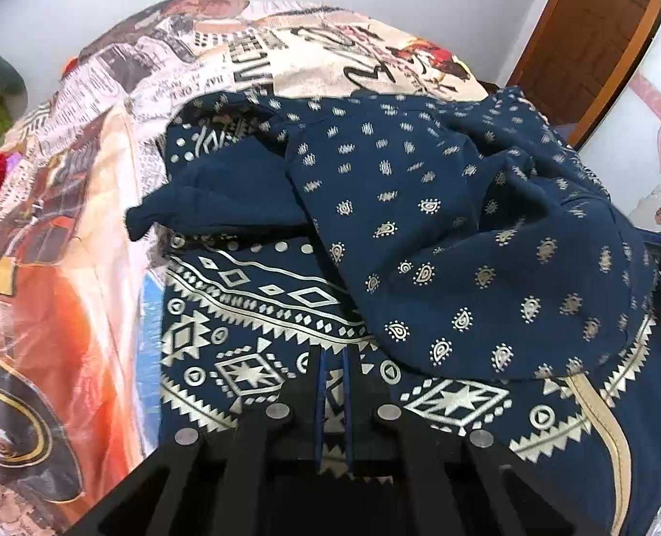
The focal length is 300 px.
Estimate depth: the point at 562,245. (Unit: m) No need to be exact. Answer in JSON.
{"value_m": 0.10}

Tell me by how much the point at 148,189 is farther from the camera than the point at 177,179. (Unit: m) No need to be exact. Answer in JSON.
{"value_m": 0.04}

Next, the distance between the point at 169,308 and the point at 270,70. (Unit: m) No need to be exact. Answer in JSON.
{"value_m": 0.26}

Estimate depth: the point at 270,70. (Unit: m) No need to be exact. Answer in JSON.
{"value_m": 0.27}

